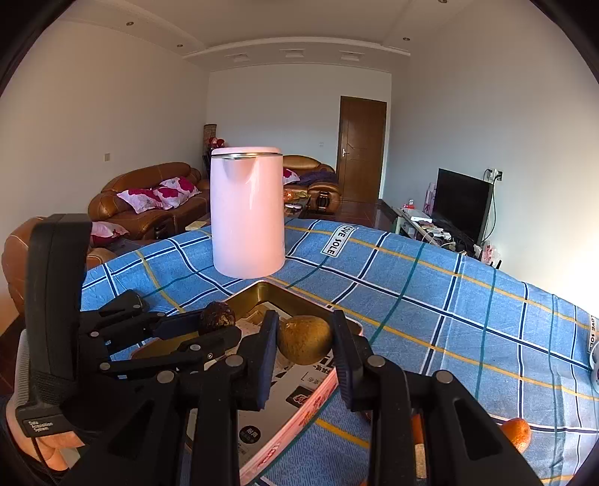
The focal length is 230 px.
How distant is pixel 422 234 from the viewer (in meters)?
1.68

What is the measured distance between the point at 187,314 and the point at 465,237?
176.3 cm

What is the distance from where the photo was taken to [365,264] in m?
0.40

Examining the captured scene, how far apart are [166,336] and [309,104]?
14.454ft

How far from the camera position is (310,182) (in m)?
3.37

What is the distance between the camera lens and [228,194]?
1.072 ft

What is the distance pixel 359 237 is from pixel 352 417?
0.33m

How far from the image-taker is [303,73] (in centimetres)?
322.9

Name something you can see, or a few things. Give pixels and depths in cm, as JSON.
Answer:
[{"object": "pink outer wall", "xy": [300, 423], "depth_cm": 14.8}, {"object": "brown-green fruit", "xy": [304, 338], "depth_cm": 9.8}]

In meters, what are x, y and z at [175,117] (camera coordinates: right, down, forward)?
(-2.054, -2.268, 2.804)

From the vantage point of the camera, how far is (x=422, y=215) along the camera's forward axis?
6.560ft

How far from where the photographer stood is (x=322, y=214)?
3153 mm

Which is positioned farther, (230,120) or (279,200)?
(230,120)

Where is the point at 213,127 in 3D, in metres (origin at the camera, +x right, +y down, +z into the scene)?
(-1.684, -2.488, 3.662)

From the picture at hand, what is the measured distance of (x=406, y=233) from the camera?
2098mm

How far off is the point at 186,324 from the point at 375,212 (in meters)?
3.94

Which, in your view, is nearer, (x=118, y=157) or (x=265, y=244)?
(x=265, y=244)

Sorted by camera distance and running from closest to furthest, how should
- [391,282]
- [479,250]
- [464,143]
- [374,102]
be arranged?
[391,282], [479,250], [464,143], [374,102]
